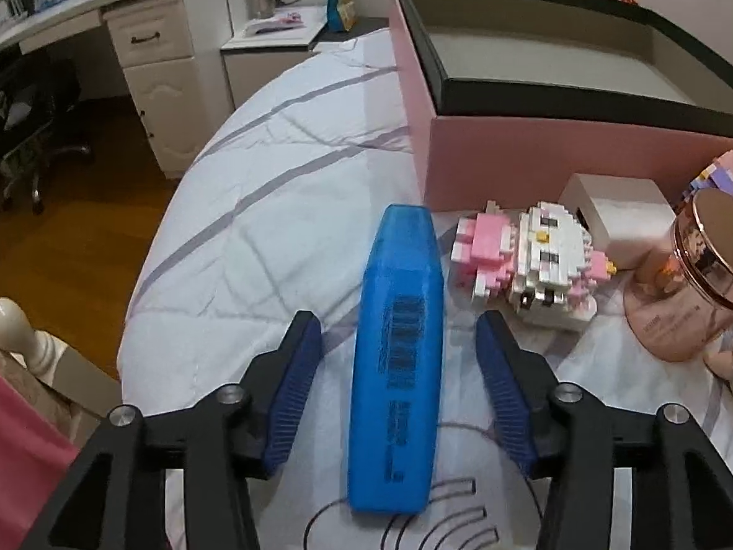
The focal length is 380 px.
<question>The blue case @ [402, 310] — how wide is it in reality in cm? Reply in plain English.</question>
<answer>2.2 centimeters wide.</answer>
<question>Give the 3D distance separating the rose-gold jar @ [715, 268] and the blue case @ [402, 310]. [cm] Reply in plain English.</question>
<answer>Best guess: 9.5 centimeters.</answer>
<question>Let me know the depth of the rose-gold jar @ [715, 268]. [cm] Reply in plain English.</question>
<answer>The depth is 8.3 centimeters.</answer>
